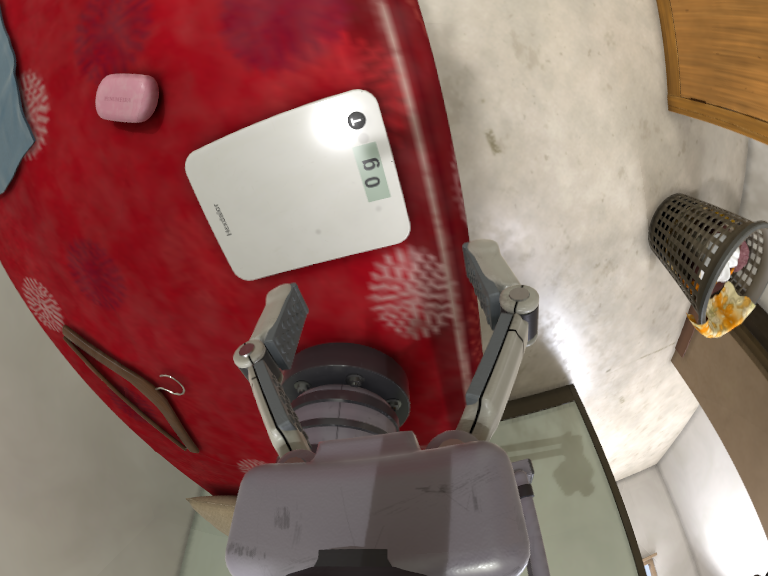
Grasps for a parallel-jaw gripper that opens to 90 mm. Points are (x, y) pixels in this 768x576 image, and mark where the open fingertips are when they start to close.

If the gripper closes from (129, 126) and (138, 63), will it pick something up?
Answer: Yes

